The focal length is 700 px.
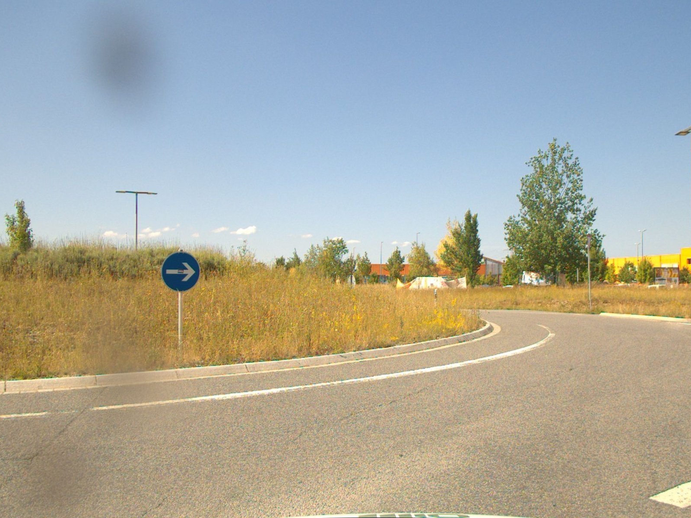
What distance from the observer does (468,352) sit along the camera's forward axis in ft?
39.3

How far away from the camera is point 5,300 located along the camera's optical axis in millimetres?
13031

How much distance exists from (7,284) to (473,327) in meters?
9.80

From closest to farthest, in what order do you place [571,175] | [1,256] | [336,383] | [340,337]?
[336,383] → [340,337] → [1,256] → [571,175]

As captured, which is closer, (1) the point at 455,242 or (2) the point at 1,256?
(2) the point at 1,256

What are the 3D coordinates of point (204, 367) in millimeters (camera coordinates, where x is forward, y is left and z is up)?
(9759, 1943, -1428)

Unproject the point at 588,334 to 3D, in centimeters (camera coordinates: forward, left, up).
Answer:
(1568, -555, -165)

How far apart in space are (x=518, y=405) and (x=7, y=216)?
52.1 ft

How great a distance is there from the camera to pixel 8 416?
7095 millimetres

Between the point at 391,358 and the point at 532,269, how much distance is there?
41985 millimetres

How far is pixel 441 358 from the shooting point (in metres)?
11.2

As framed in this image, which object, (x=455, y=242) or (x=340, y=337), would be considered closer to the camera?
(x=340, y=337)

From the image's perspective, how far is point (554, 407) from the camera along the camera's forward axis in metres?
7.26

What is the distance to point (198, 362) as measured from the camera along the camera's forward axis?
33.1 ft

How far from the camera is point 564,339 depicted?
47.3 feet

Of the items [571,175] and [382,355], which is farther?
[571,175]

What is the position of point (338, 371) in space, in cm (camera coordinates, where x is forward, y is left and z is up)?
(979, 9, -150)

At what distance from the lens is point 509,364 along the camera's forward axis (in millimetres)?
10633

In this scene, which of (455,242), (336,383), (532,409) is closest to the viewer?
(532,409)

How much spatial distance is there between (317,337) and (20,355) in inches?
181

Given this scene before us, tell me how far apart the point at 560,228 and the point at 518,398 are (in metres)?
47.2

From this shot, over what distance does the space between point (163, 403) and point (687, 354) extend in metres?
8.90

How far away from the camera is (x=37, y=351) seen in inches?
434
